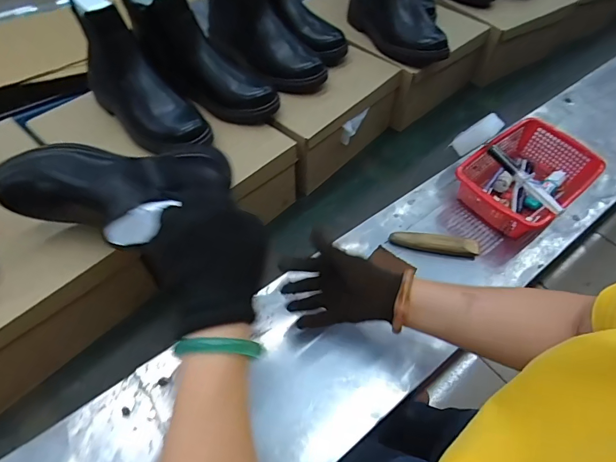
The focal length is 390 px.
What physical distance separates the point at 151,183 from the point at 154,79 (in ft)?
0.78

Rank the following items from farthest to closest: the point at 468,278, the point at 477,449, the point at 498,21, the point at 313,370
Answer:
1. the point at 498,21
2. the point at 468,278
3. the point at 313,370
4. the point at 477,449

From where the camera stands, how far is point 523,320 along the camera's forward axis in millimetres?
384

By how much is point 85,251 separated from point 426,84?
649mm

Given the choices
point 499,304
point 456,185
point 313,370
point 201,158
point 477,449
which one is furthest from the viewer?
point 456,185

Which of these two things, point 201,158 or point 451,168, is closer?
point 201,158

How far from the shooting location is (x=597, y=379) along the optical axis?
0.24 m

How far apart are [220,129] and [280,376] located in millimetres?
367

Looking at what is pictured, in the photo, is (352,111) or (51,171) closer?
(51,171)

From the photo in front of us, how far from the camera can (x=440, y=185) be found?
685 mm

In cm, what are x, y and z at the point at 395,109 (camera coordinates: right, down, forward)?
(17.7, -24.4, 78.8)

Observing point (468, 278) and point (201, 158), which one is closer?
point (201, 158)

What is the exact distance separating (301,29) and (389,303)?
19.68 inches

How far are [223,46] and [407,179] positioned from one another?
0.39 m

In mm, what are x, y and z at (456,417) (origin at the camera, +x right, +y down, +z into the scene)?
(242, 305, 638)

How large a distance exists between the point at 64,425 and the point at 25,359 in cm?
8.9

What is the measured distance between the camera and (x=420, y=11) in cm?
70.5

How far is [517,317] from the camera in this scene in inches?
15.25

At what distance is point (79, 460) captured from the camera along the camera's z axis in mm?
428

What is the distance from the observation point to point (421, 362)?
53.8 cm

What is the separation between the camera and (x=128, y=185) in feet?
1.31

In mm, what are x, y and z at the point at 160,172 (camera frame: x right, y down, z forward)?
(-152, -61, 405)

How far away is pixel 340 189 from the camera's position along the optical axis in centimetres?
71.2
